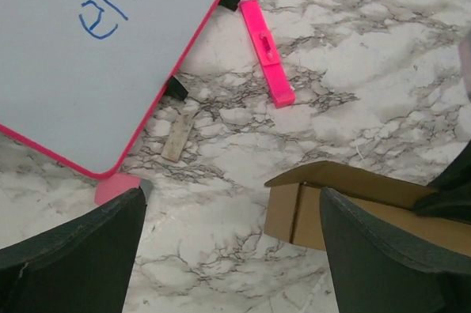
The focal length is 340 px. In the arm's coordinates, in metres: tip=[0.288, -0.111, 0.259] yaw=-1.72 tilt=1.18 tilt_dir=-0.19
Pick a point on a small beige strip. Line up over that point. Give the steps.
Small beige strip: pixel (176, 136)
Where the gripper would land: (212, 235)
Error right in the picture ≈ -0.044 m
Error up in the picture ≈ 0.110 m
Picture right, in the arm's axes = (cos(yaw), sin(yaw)) = (cos(-1.72), sin(-1.72)) = (-0.149, -0.989)
Picture up, in the arm's axes = (-sin(yaw), cos(yaw)) = (0.989, -0.149)
Move = error right × picture right + error up × picture up = -0.044 × (-0.149, -0.989) + 0.110 × (0.989, -0.149) = (0.115, 0.027) m
Target = tip + move = (0.288, -0.111) + (0.115, 0.027) = (0.403, -0.084) m
Distance to move = √(0.115² + 0.027²) = 0.118 m
Already lined up (within 0.02 m)? 0.118 ≥ 0.02, so no
